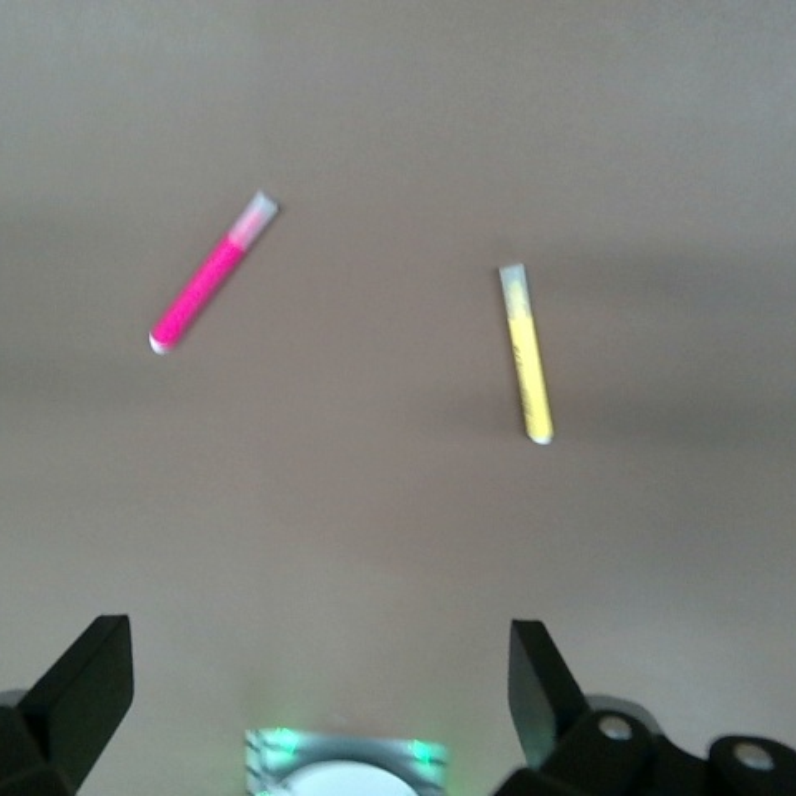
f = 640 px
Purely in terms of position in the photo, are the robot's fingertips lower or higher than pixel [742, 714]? Higher
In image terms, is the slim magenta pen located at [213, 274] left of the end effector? Yes
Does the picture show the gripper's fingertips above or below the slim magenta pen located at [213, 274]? Below
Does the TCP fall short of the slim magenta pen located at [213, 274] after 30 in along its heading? No
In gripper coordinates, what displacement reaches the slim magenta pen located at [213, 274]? 3.6 in left / 4.4 in up / 11.1 in forward
